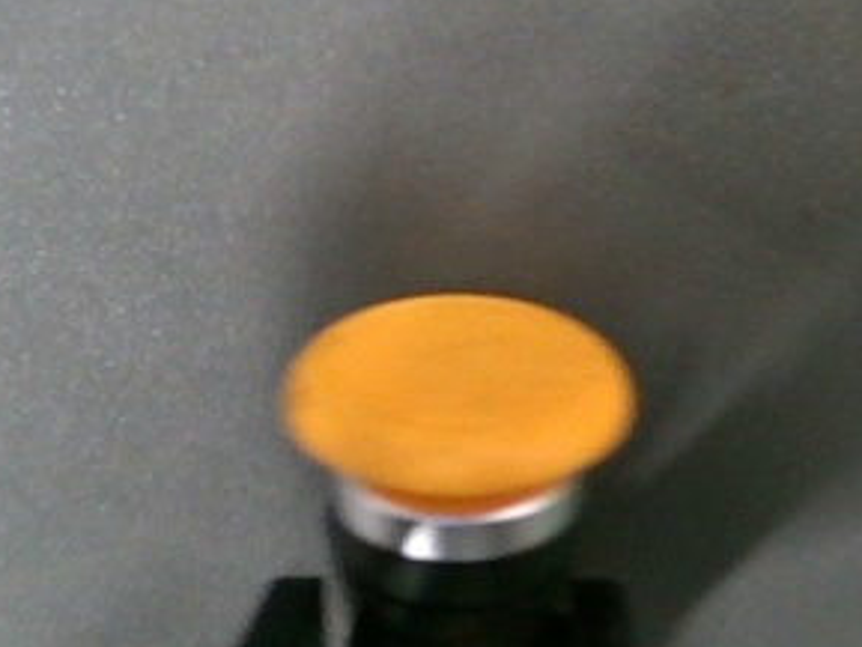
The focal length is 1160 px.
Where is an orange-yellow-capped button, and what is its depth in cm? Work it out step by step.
Location: (448, 401)
Endpoints: (284, 405), (633, 405)
Size in pixels = 633 - 284 = 349 px
Real size ≈ 3.9 cm
Depth = focal length * real size / size in pixels = 1160 * 3.9 / 349 = 13.0 cm
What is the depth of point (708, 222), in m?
0.142
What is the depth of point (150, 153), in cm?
14.0
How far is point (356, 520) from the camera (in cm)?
12.7
